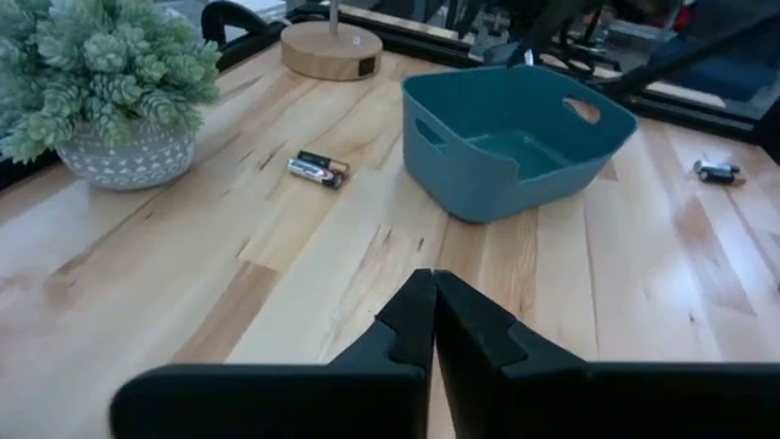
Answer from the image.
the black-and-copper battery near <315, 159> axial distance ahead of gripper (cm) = 26
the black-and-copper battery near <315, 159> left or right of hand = left
